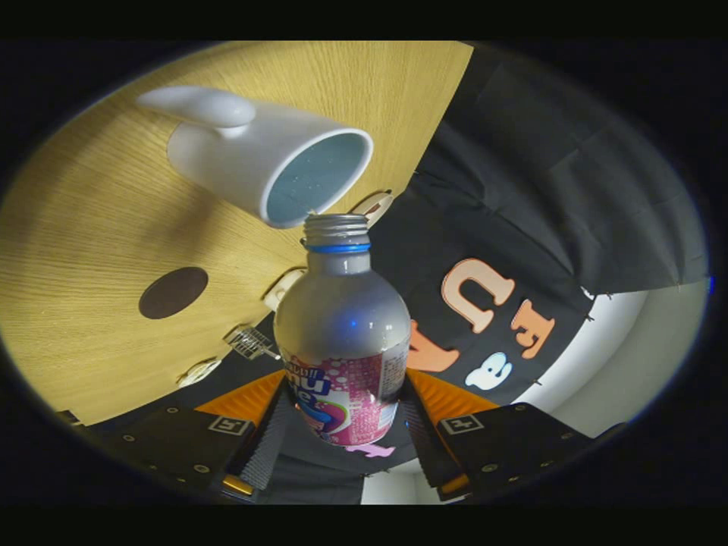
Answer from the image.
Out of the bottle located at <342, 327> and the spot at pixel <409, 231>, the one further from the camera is the spot at pixel <409, 231>.
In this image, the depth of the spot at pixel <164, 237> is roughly 0.207 meters.
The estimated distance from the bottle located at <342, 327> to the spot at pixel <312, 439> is 1.018 meters.
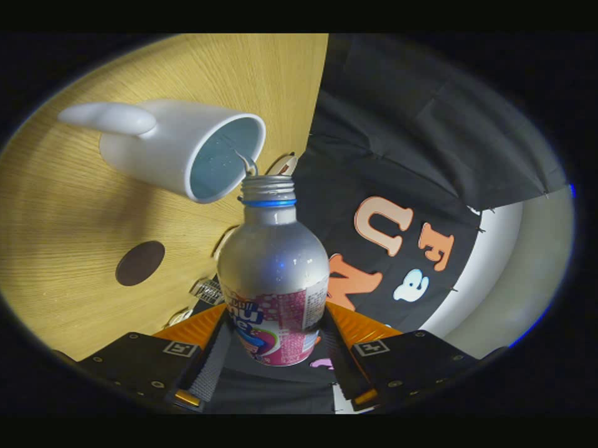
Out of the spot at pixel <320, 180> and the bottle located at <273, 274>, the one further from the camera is the spot at pixel <320, 180>.
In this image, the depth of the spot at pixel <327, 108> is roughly 0.825 meters.
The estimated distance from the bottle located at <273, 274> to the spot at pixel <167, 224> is 0.327 meters.
